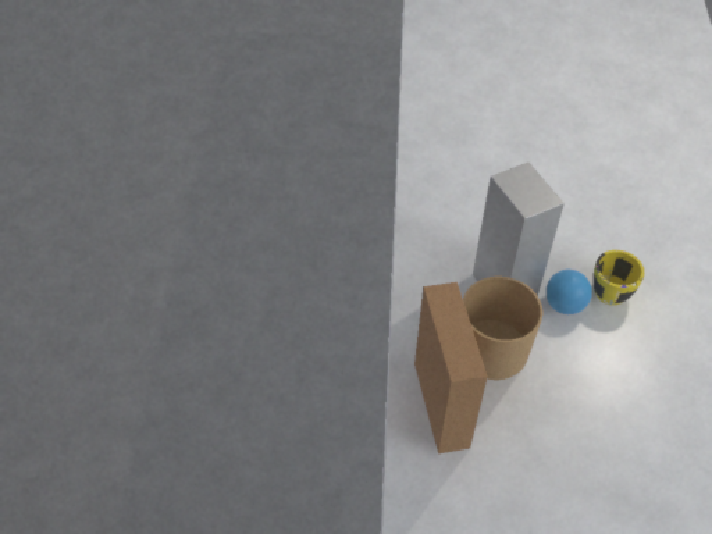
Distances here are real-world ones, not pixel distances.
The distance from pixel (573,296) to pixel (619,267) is 11.4 cm.
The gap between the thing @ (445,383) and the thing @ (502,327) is 1.9 cm.
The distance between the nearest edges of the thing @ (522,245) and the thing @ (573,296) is 0.8 cm.
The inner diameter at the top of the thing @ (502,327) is 10.2 cm.
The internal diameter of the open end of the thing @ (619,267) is 6.1 cm.
